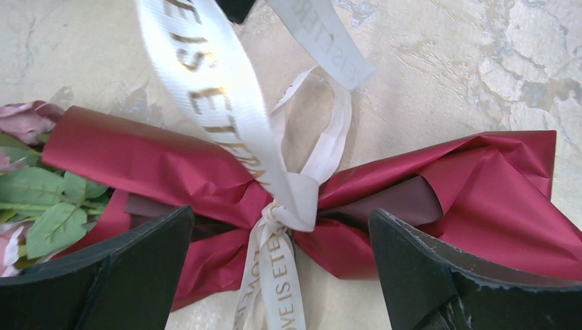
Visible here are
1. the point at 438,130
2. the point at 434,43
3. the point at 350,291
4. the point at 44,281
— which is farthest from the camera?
the point at 434,43

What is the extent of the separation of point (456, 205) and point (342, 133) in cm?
10.8

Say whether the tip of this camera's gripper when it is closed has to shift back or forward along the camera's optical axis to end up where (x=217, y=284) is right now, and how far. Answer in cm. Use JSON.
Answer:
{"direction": "forward", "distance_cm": 2.8}

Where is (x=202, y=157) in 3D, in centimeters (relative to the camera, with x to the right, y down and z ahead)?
(-6.4, -0.6, 20.5)

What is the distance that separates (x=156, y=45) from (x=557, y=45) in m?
0.328

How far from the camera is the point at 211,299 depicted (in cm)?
23.3

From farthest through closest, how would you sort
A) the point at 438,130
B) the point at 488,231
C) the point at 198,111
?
the point at 438,130, the point at 488,231, the point at 198,111

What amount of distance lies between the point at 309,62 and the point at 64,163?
8.15 inches

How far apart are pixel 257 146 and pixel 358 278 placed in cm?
13.2

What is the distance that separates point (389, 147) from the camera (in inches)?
9.81

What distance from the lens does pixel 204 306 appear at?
0.233 meters

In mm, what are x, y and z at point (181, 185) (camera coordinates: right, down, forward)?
(-73, 12, 191)

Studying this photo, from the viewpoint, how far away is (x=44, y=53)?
12.56 inches

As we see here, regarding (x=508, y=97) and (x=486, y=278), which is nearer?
(x=486, y=278)

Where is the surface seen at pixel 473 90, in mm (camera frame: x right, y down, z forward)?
(154, -65, 254)

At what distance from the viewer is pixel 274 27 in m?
0.294

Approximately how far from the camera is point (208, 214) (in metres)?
0.189

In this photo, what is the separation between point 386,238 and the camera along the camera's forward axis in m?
0.122

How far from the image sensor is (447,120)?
0.818ft

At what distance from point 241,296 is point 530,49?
0.311 metres

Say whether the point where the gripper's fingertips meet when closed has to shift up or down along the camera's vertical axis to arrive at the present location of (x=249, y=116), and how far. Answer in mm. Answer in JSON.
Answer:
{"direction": "up", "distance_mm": 39}

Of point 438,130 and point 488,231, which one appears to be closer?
point 488,231

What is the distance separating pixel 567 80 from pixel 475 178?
15.5 centimetres

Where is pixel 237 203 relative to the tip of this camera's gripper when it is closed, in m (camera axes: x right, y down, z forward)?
(-0.032, 0.001, 0.054)

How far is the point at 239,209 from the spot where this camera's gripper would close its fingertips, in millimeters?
60

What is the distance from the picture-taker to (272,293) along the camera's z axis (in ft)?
0.608

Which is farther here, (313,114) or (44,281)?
(313,114)
